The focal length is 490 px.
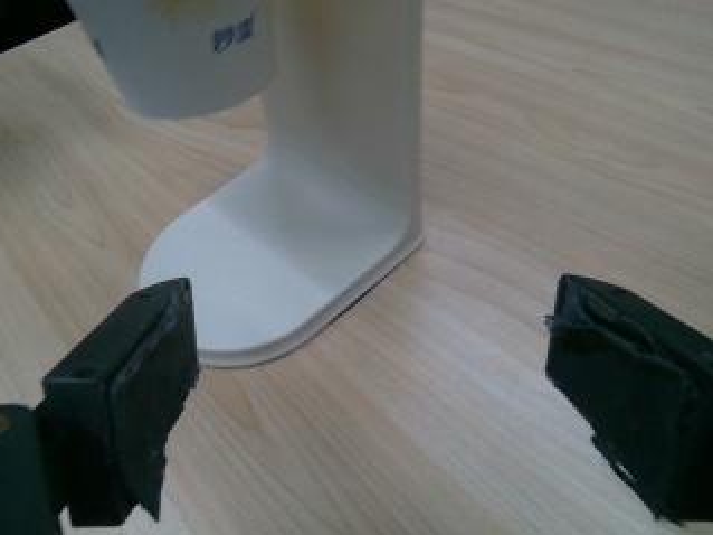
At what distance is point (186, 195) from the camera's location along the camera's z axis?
27.7 cm

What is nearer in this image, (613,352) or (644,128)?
(613,352)

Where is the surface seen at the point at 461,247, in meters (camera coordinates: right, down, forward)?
(0.050, -0.010, 0.235)

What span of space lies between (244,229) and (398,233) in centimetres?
7.7

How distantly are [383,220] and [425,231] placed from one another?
2.9cm

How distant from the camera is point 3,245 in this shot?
10.38 inches

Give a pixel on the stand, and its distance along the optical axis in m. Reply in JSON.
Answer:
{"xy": [305, 213], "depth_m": 0.240}

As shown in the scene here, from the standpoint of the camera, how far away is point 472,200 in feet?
0.834

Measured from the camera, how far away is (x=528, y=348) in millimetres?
198

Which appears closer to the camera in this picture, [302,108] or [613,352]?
[613,352]

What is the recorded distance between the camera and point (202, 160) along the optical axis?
298 millimetres

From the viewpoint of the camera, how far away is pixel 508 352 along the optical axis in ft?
0.647

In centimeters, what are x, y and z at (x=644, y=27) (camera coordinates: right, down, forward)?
(20.2, -16.8, 35.1)

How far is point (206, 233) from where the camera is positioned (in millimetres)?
240

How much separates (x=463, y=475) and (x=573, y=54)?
11.61 inches

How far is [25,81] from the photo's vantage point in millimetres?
391

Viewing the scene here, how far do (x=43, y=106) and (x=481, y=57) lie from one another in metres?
0.331

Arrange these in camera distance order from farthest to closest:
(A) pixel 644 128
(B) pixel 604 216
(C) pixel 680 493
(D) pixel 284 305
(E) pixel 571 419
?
1. (A) pixel 644 128
2. (B) pixel 604 216
3. (D) pixel 284 305
4. (E) pixel 571 419
5. (C) pixel 680 493
